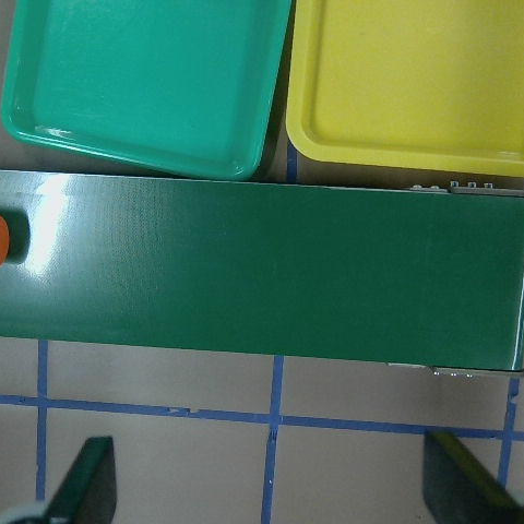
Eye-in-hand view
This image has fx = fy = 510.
Looking down the gripper's axis, how far ahead of the tips is the green tray @ (x=158, y=84)? I need it in inches. Roughly is fine.
14in
Should the TCP slide left or right to align with the green tray @ (x=158, y=84)?
left
